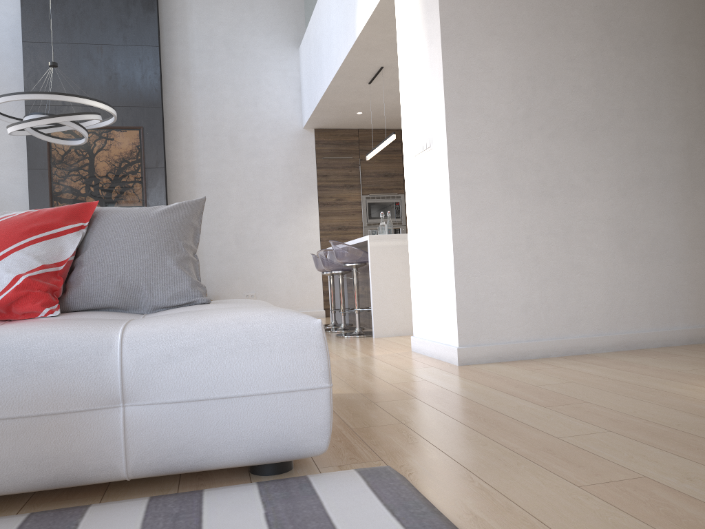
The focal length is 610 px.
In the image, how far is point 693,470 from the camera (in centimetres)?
147

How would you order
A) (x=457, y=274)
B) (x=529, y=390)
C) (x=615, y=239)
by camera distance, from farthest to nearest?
(x=615, y=239), (x=457, y=274), (x=529, y=390)

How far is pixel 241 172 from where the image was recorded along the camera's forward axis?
7.83m

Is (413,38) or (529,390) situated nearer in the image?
(529,390)

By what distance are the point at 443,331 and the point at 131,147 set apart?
5.16 meters

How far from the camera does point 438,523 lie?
121 cm

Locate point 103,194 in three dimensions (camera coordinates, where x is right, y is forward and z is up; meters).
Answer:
(-2.90, 7.13, 0.82)

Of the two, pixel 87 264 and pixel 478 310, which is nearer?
pixel 87 264

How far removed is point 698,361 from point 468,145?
1.60 m

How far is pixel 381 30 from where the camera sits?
4.97m

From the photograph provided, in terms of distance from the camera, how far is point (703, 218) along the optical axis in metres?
3.70

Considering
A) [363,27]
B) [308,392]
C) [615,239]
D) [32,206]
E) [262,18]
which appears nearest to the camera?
[308,392]

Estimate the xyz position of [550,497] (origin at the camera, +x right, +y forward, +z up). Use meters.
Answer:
(0.44, 1.34, -0.51)

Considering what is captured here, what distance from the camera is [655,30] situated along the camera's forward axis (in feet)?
12.0

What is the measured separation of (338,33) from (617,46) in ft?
9.48

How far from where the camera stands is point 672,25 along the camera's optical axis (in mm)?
3697

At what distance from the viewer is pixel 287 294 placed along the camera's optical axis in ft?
26.0

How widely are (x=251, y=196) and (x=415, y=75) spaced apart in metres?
4.43

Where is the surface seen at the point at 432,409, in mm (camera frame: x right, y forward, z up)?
(296, 2275, -540)

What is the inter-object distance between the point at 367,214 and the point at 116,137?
3247 mm

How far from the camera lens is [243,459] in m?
1.51

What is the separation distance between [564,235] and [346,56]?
294 cm

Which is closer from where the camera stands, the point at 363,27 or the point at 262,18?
the point at 363,27
